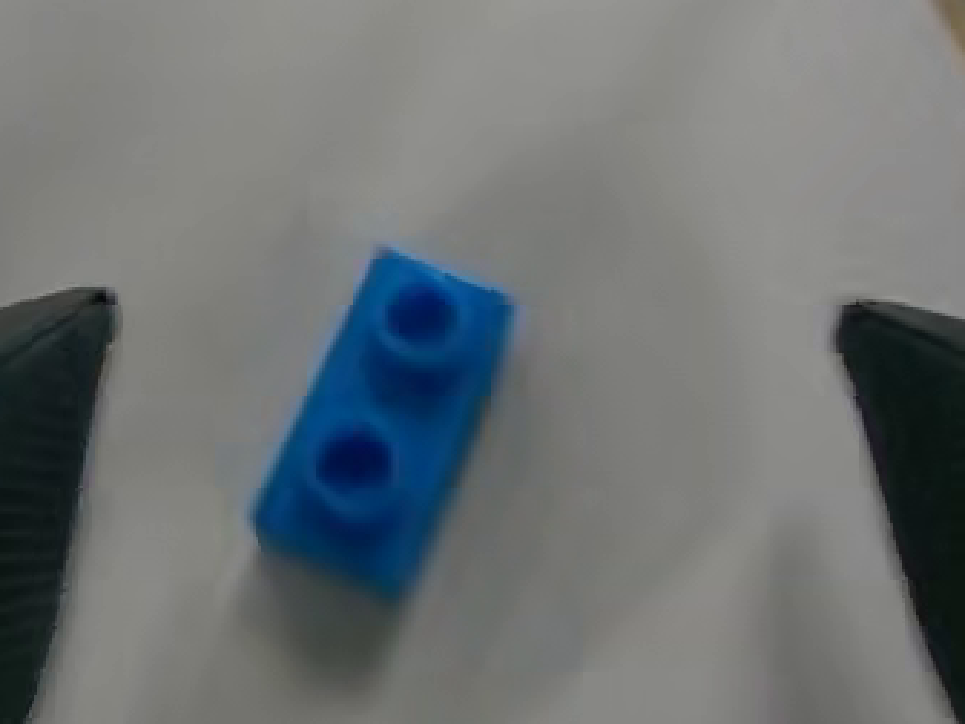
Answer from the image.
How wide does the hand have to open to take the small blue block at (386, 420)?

Approximately 0.017 m.

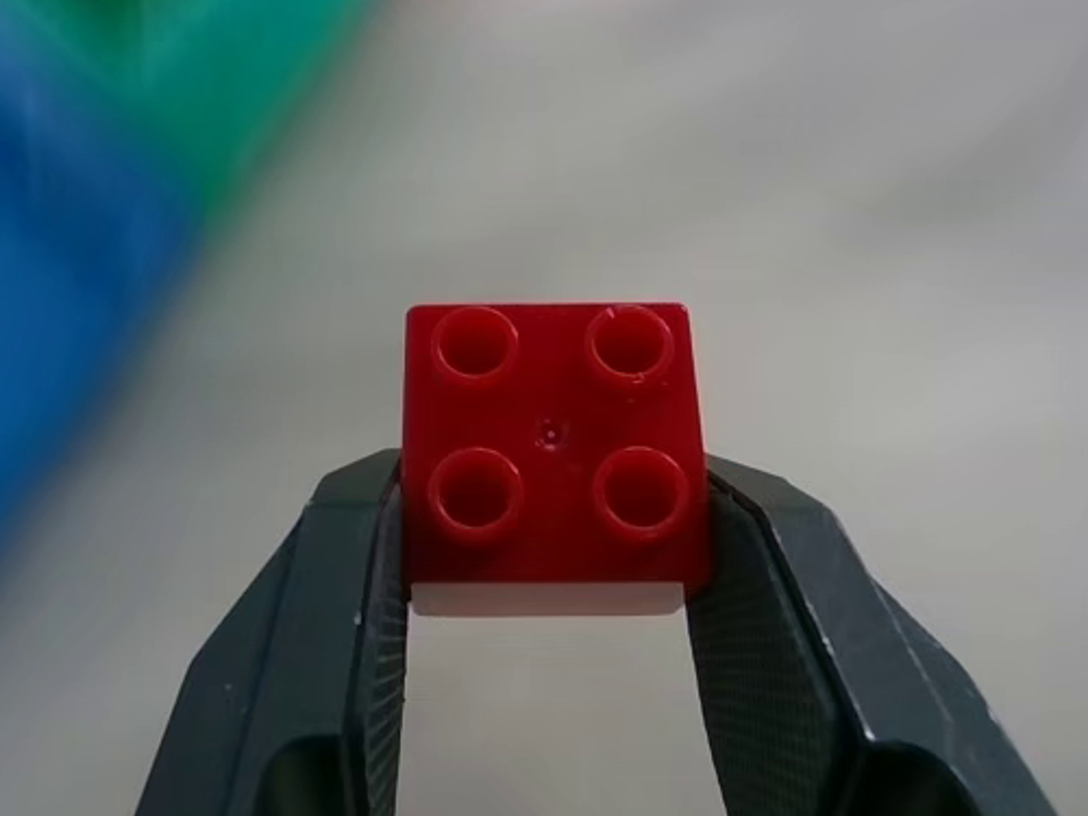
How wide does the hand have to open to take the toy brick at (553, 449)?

Approximately 0.032 m.

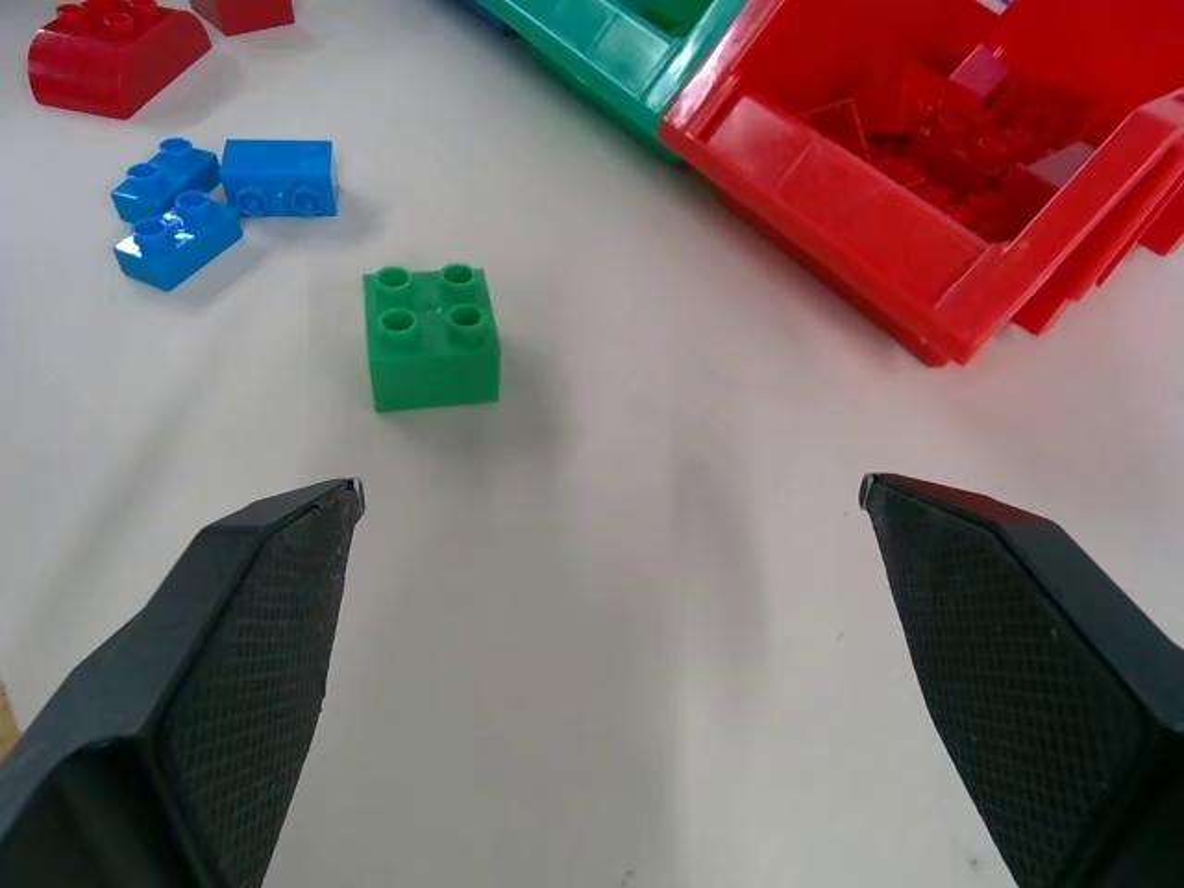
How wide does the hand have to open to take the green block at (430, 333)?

Approximately 0.031 m.

